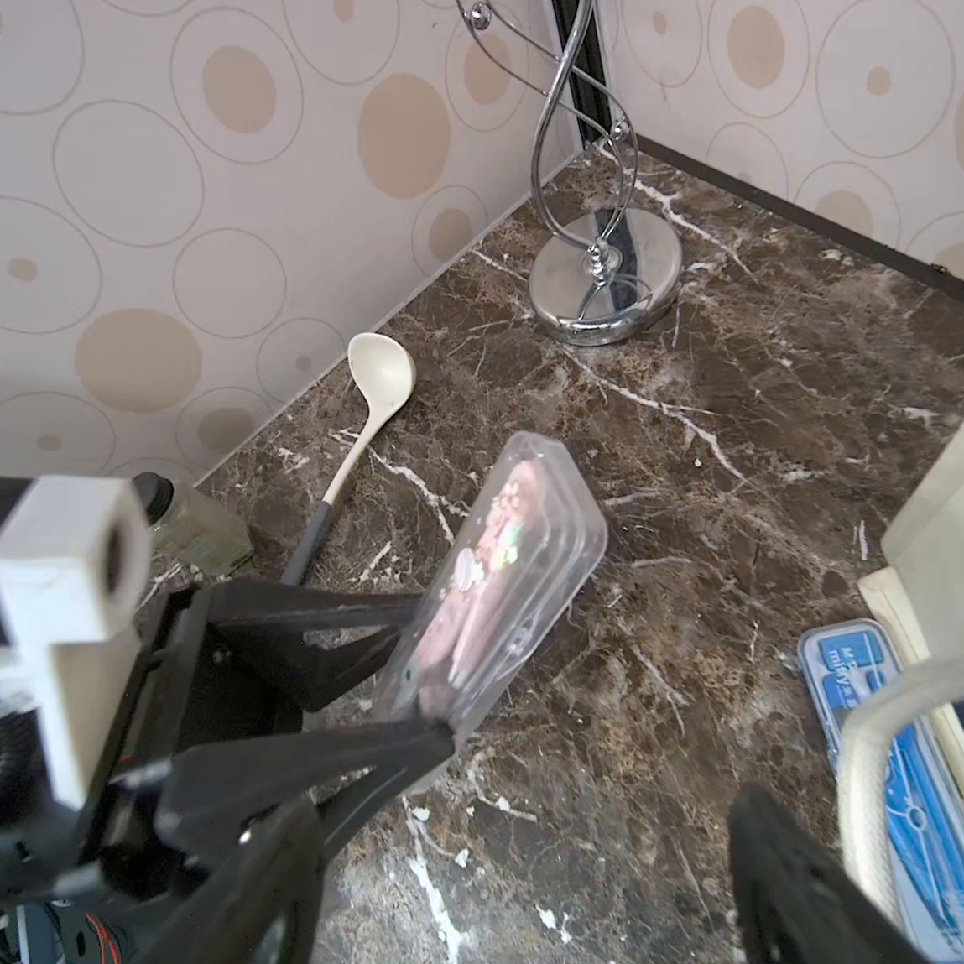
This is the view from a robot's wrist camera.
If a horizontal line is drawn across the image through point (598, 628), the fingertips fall below it.
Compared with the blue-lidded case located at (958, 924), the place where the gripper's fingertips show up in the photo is higher.
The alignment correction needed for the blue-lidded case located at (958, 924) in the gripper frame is 8.2 inches to the right and 7.9 inches down.
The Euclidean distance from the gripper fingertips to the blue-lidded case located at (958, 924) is 12.0 inches.
